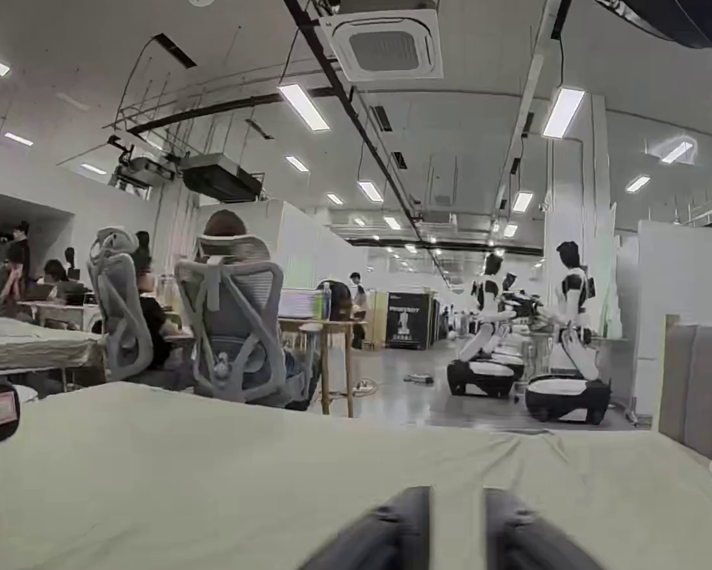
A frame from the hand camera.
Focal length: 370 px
Estimate depth: the spot at (523, 66).

4.78 m

Please report the distance between the lens and the spot at (501, 312).

3.56 m

How far is the spot at (600, 42) from me, looking through this camera?

3.83 m

Determine whether the spot at (675, 141) is positioned at a distance of less than 9 m from the camera. Write 1 for yes and 0 for no.

1

What depth does the camera see the spot at (665, 333) at?

0.83 m

